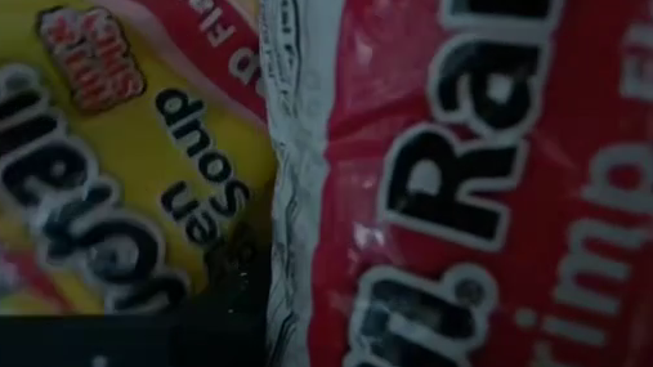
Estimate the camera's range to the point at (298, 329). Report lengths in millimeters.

65

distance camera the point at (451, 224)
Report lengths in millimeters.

53

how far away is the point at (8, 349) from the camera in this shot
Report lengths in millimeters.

36

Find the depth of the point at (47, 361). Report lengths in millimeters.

36

